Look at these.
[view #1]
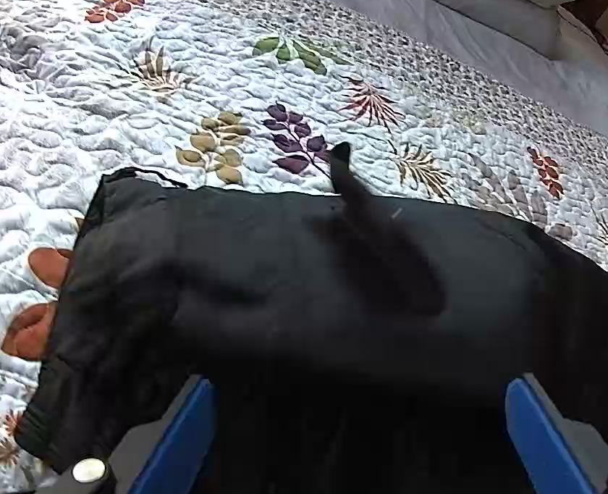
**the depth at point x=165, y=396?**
around 0.174 meters

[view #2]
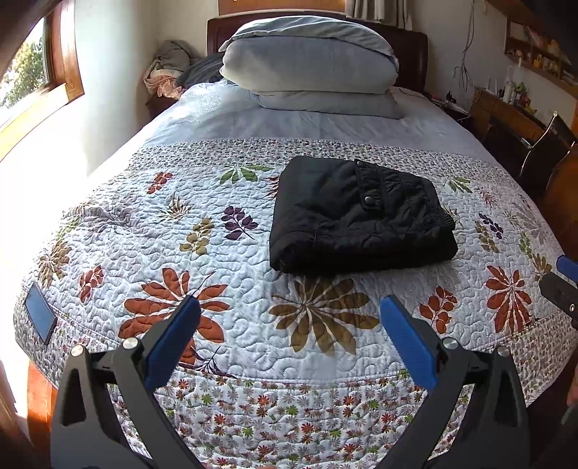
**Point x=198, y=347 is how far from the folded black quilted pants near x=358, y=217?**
around 0.298 meters

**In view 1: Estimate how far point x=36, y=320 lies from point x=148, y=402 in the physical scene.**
around 0.084 meters

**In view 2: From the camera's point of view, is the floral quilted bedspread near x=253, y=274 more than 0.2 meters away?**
yes

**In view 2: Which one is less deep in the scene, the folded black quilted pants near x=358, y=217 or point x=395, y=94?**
the folded black quilted pants near x=358, y=217

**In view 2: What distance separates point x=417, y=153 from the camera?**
around 0.623 meters

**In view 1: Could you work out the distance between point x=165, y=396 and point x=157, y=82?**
around 0.284 meters

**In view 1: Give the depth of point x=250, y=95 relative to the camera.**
around 0.394 meters

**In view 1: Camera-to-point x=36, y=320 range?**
around 0.201 meters

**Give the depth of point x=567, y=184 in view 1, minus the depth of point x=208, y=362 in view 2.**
0.300 meters

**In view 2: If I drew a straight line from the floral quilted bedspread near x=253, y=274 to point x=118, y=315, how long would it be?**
around 0.230 meters

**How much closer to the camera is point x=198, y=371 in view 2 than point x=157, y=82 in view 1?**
0.132 meters

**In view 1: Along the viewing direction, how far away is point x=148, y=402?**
around 0.172 meters

